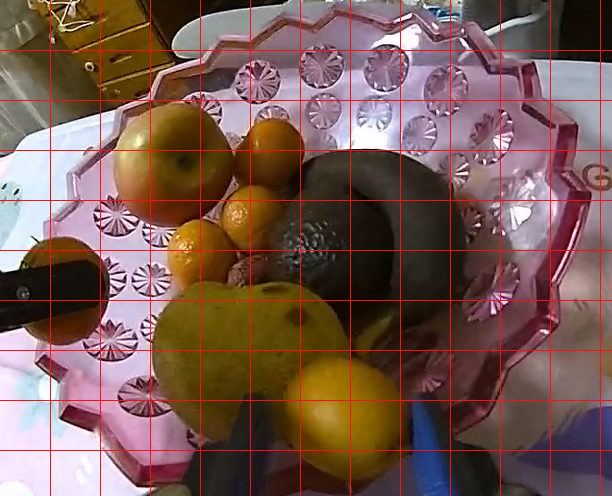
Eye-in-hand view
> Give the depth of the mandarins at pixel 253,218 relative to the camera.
9.5 inches.
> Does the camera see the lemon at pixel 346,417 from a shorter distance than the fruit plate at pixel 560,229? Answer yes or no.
Yes.
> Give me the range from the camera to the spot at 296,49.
11.1 inches.
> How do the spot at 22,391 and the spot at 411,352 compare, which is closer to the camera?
The spot at 411,352.
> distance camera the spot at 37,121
54.5 inches.
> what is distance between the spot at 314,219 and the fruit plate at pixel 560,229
4.1 inches.
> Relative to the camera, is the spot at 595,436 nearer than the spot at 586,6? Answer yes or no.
Yes.
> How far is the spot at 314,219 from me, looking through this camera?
8.2 inches.
